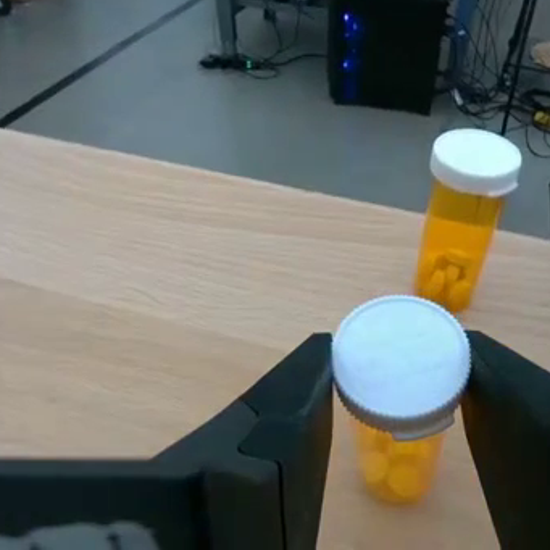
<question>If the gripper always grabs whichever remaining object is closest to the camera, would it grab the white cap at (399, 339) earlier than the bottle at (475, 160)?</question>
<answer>yes</answer>
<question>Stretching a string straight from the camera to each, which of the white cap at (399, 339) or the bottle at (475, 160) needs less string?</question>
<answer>the white cap</answer>
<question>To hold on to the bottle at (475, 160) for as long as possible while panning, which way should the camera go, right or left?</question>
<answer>right</answer>
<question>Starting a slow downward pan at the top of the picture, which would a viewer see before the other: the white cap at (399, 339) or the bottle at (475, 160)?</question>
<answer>the bottle</answer>
